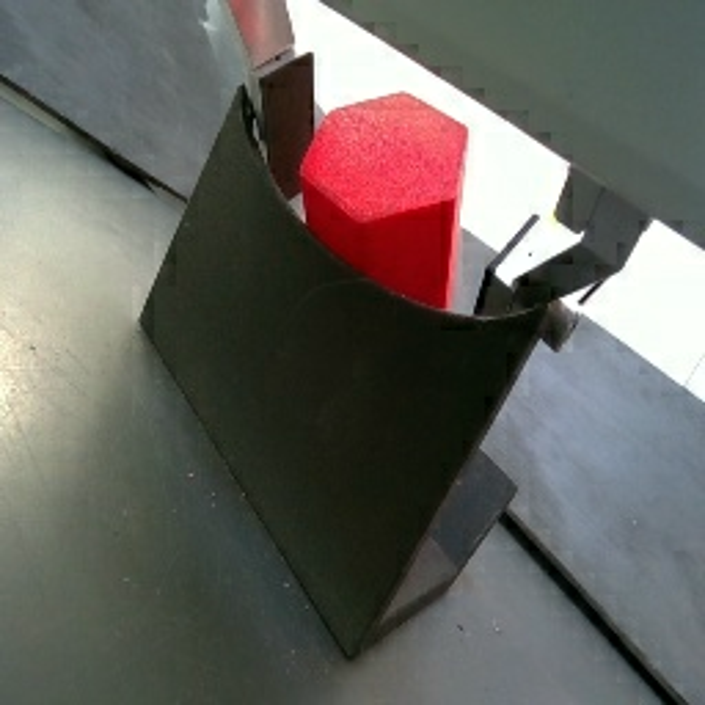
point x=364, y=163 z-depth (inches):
5
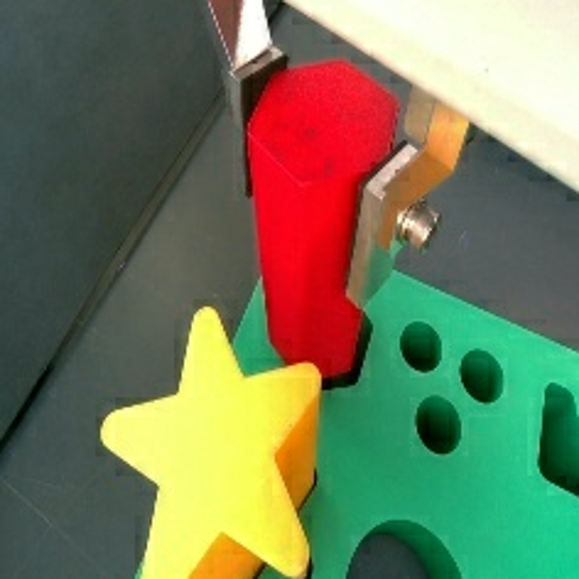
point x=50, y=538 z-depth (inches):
9
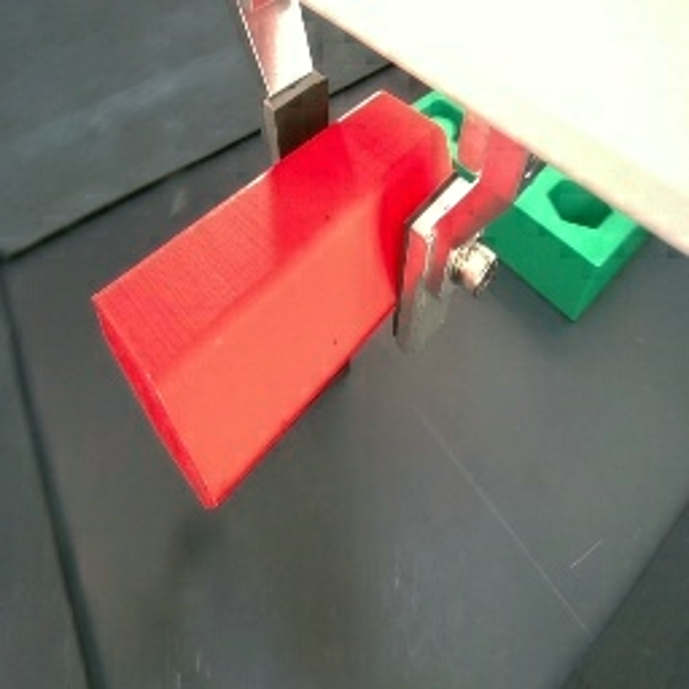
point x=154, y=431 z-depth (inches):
13
